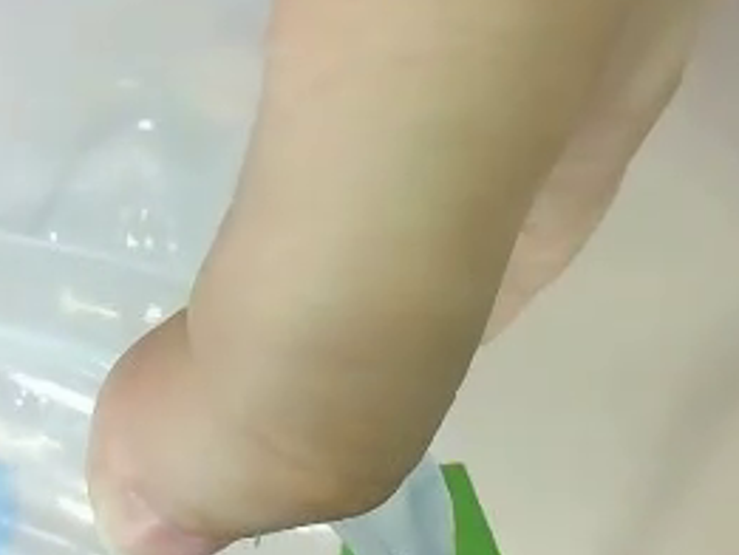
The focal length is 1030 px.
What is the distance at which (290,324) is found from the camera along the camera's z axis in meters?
0.104

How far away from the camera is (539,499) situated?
19.09 inches

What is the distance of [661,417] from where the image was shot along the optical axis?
437 mm

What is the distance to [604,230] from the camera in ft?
1.232

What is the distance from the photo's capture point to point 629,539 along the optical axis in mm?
498
